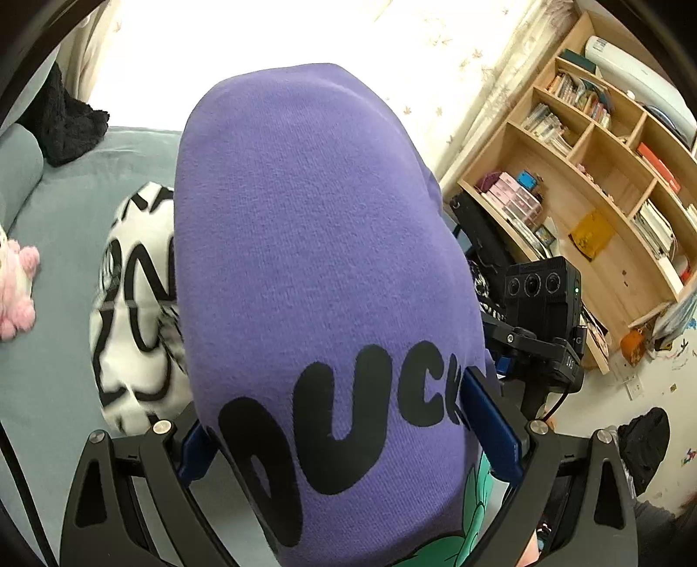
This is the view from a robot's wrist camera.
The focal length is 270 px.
Tell me the distance between the camera and the spot at pixel (265, 476). Give it in mm. No need to be exact. -> 65 mm
Work out how far the spot at pixel (170, 396) is from the camera's viewpoint. Give it in mm. No need to be exact. -> 198 mm
does the spot at pixel (148, 416) sit closer to the lens than the spot at pixel (318, 369) does
Write 1 for yes and 0 for no. -> 0
How much is the distance from the spot at pixel (204, 124) to the spot at pixel (203, 418) (mm)? No need to be exact. -> 107 mm
Compute the depth of the spot at pixel (343, 227) in camera coordinates. Give it in mm. No need to be exact. -> 77 mm
If I drew a straight line from the spot at pixel (170, 396) to the spot at pixel (148, 416), how long would it be (mm)? No need to be exact. -> 31 mm
camera to the spot at pixel (203, 418) distance pls
Give it in mm. No need to be exact. -> 68 mm
the depth at the spot at pixel (204, 124) (mm)? No need to be exact. -> 79 mm
